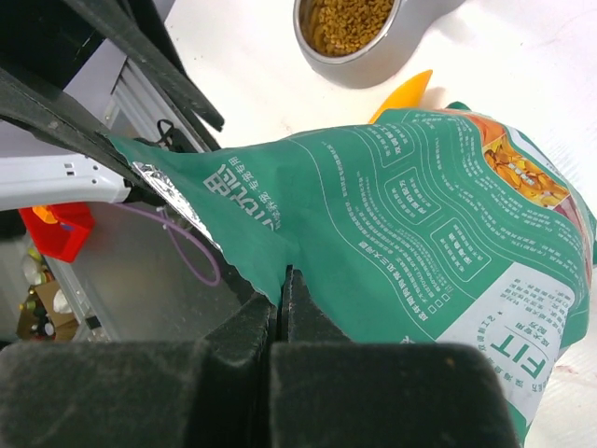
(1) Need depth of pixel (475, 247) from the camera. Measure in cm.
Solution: It's about 19.8 cm away.
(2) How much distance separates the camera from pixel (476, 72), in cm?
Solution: Pixel (476, 72) sits about 39.0 cm away.
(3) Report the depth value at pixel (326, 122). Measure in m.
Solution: Pixel (326, 122) sits about 0.490 m away.
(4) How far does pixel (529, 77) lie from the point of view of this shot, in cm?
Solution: Depth: 36.5 cm.
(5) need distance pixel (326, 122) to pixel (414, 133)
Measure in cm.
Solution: I get 29.3 cm.
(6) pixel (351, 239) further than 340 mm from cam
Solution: no
